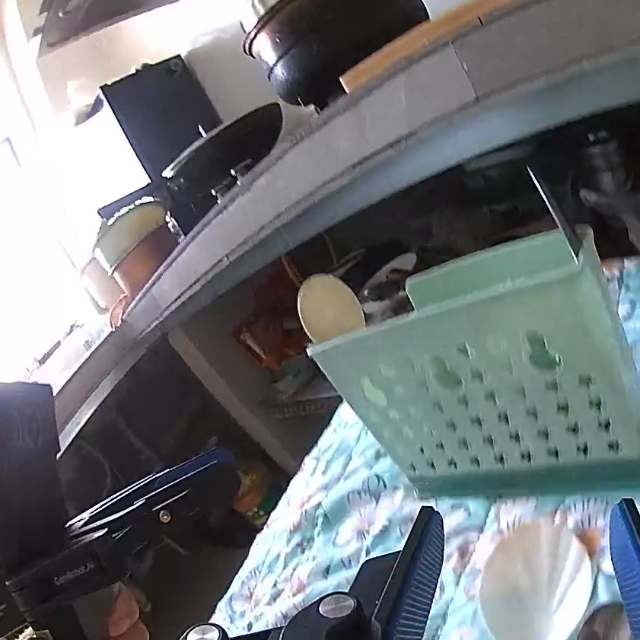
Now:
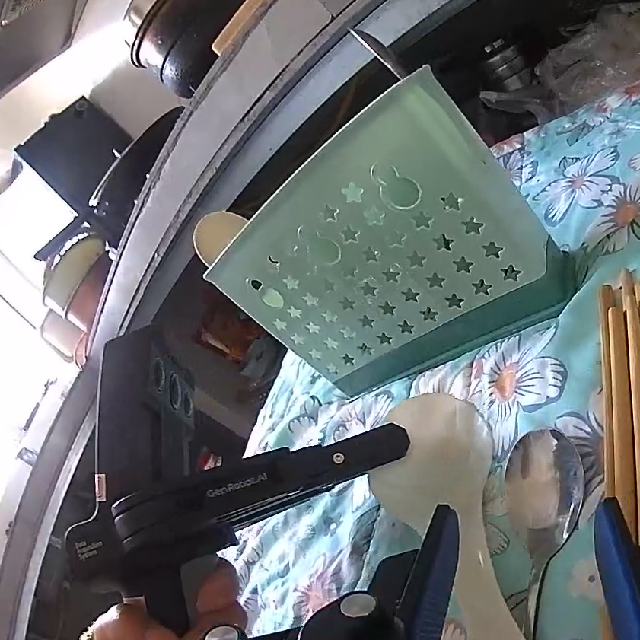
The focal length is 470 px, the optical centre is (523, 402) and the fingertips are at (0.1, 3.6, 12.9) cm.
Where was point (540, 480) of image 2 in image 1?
out of view
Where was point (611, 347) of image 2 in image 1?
out of view
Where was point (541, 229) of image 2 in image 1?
out of view
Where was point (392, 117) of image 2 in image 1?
[557, 298]
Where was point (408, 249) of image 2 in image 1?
[528, 403]
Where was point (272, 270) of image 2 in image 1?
[385, 375]
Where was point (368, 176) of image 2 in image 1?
[516, 336]
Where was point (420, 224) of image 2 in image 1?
[549, 387]
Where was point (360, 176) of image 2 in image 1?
[508, 332]
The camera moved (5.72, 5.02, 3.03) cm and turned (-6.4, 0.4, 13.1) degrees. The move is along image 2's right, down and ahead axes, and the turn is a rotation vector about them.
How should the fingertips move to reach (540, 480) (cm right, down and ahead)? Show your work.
In image 1: out of view, so can't triangulate
Estimated depth ≈ 18.5 cm
Right of the camera = (x - centre x) · depth / focal length = (540 - 523) · 18.5 / 470 = 0.7 cm
Down from the camera = (y - centre y) · depth / focal length = (480 - 402) · 18.5 / 470 = 3.1 cm
Offset = (right, down, depth) - fingertips = (0.7, 3.1, 18.5) - (0.1, 3.6, 12.9) = (0.6, -0.5, 5.6) cm
Would closing now pinch that exact spot? no
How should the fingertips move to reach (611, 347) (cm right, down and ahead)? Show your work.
In image 1: out of view, so can't triangulate
Estimated depth ≈ 19.4 cm
Right of the camera = (x - centre x) · depth / focal length = (611 - 523) · 19.4 / 470 = 3.6 cm
Down from the camera = (y - centre y) · depth / focal length = (347 - 402) · 19.4 / 470 = -2.3 cm
Offset = (right, down, depth) - fingertips = (3.6, -2.3, 19.4) - (0.1, 3.6, 12.9) = (3.5, -5.9, 6.5) cm
Would closing now pinch that exact spot? no
